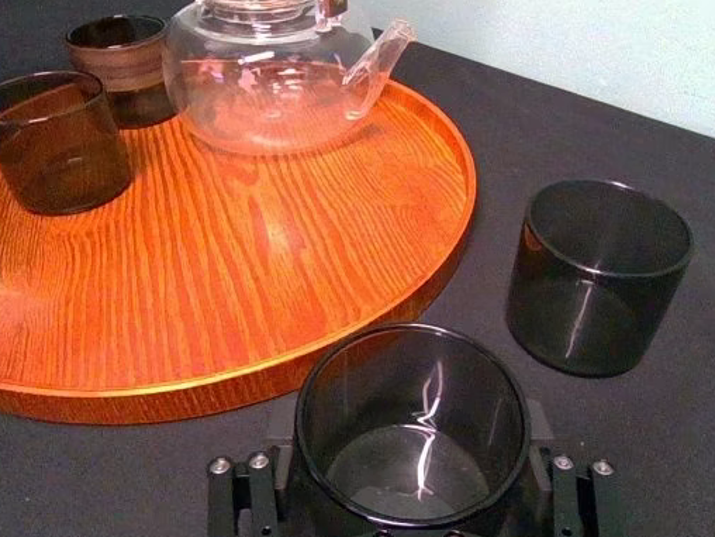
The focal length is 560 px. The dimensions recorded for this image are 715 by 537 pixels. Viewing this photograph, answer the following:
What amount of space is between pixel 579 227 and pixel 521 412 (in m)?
0.126

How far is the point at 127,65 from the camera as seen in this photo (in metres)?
0.370

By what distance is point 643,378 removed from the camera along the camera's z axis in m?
0.236

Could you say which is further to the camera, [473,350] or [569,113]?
[569,113]

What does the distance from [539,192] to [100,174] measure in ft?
0.805

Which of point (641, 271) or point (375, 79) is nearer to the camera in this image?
point (641, 271)

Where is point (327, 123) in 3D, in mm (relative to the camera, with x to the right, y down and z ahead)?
(-19, -92, 351)

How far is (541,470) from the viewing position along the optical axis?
0.153m

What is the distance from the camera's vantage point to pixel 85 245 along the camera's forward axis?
0.309 meters

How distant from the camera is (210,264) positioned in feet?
0.967

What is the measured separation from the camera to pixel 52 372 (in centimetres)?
24.3

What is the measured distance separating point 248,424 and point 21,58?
1.574 feet

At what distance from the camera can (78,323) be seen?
0.265m

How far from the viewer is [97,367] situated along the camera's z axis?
245 mm

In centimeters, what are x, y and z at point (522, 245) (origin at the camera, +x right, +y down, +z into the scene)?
(7.0, -1.0, 23.1)

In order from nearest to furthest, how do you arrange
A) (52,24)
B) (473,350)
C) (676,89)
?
1. (473,350)
2. (676,89)
3. (52,24)

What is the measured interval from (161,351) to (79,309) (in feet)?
0.177
